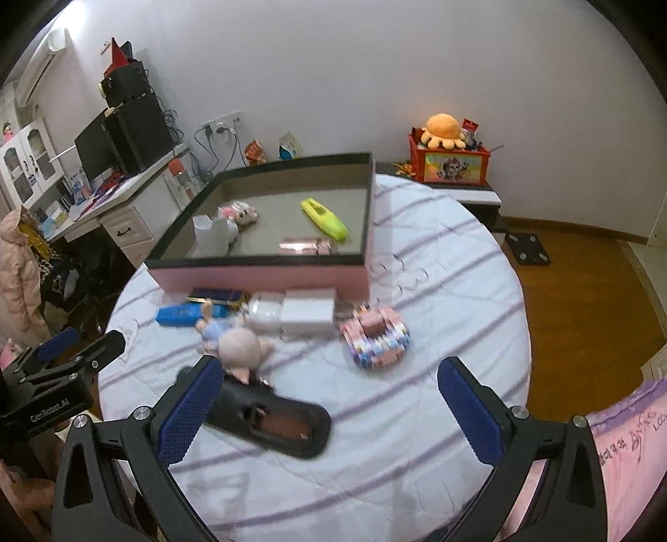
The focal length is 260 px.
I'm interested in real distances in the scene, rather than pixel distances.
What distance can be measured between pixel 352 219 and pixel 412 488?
12.06 inches

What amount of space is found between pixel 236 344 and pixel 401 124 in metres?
1.179

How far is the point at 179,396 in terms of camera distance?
2.91 inches

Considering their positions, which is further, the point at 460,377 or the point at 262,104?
the point at 262,104

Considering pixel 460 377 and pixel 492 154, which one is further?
pixel 492 154

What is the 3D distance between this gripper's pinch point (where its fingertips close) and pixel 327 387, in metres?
0.083

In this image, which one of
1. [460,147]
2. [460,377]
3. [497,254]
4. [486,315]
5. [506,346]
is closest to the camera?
[460,377]

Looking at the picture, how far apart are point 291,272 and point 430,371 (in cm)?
15.2

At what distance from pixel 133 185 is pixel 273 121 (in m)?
0.707

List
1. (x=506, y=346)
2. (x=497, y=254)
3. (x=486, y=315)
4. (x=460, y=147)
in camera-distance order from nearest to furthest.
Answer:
(x=506, y=346) < (x=486, y=315) < (x=497, y=254) < (x=460, y=147)

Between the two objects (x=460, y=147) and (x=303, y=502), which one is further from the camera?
(x=460, y=147)

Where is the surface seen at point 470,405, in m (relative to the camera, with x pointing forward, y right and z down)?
(0.076, 0.051, 0.043)

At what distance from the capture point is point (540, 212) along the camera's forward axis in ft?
3.779

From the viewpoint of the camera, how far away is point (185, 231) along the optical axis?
34.8 centimetres

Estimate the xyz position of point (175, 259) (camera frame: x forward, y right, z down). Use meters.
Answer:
(0.261, -0.178, -0.031)

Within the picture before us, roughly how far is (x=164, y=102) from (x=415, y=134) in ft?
4.261

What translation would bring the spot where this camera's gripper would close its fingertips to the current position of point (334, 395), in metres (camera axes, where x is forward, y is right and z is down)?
(0.063, 0.003, 0.051)

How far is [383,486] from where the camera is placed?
0.137 metres

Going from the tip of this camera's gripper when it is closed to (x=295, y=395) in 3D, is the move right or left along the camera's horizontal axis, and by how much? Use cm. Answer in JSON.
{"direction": "left", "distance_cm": 2.8}

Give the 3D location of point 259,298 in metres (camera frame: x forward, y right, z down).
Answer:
(0.255, -0.070, 0.013)

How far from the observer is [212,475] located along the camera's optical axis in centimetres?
15.4

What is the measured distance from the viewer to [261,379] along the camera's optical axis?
204mm

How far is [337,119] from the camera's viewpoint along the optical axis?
100.3 centimetres

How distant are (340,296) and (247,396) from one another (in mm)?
126

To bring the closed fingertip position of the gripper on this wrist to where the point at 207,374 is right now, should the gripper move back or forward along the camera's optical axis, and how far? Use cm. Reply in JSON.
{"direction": "back", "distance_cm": 3.5}

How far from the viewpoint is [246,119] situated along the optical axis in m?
1.021

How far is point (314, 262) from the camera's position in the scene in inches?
8.84
